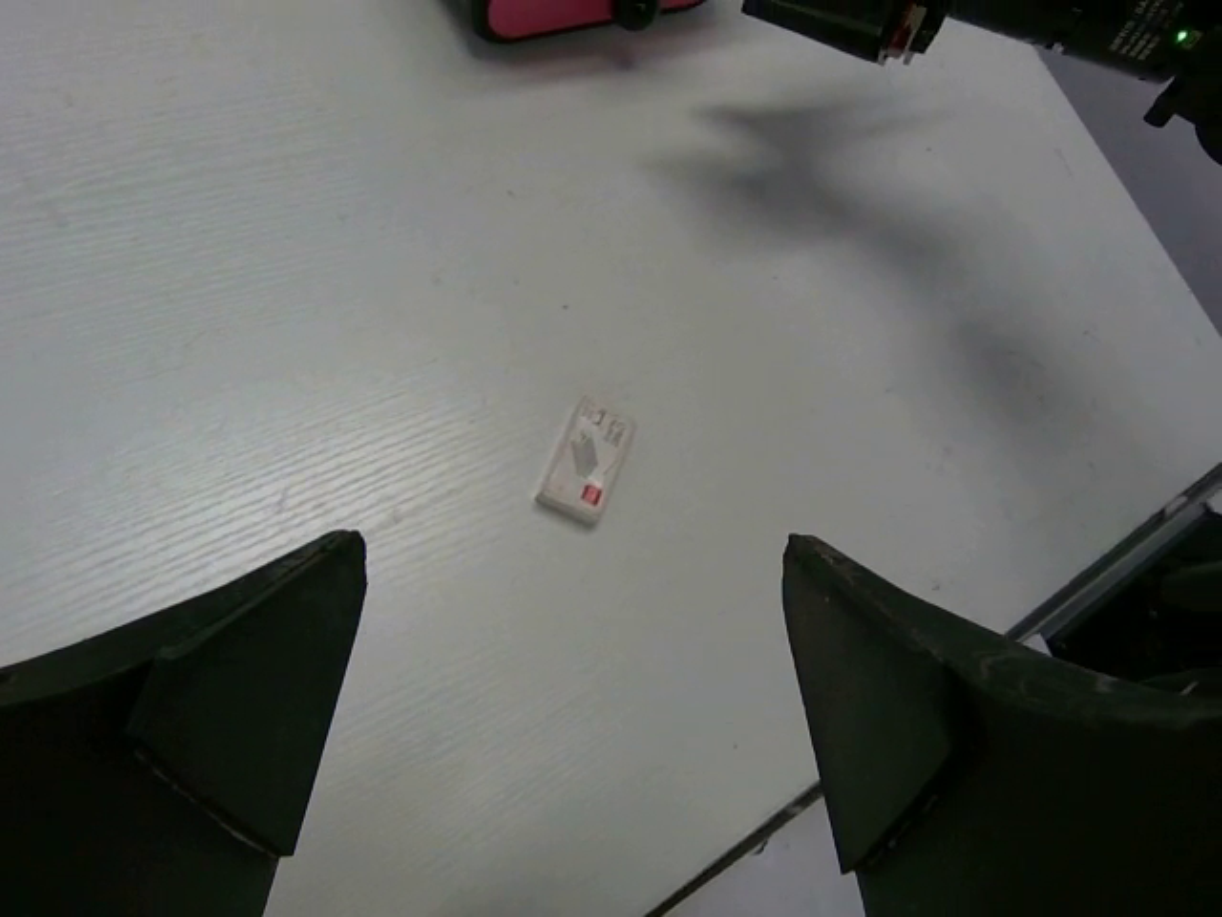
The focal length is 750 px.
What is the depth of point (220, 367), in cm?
32.5
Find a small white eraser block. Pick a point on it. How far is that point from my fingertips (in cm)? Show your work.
Where the fingertips would meet: at (569, 550), depth ≈ 14.9 cm
Small white eraser block: at (596, 440), depth ≈ 36.0 cm
Ahead = object depth - fingertip depth = 36.0 - 14.9 = 21.1 cm
Right of the fingertips ≈ 0.5 cm
Down from the fingertips ≈ -2.9 cm
Distance = √(ahead² + right² + down²) = √(21.1² + 0.5² + (-2.9)²) = 21.3 cm
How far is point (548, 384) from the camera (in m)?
0.376
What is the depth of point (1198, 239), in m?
0.614
